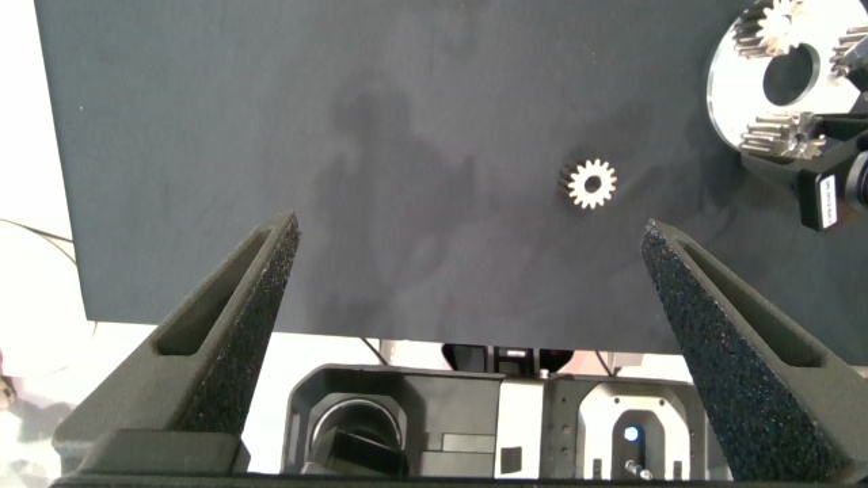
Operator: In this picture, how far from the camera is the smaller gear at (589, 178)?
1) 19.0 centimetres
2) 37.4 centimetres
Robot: 2
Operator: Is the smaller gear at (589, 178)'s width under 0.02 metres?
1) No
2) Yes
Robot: 1
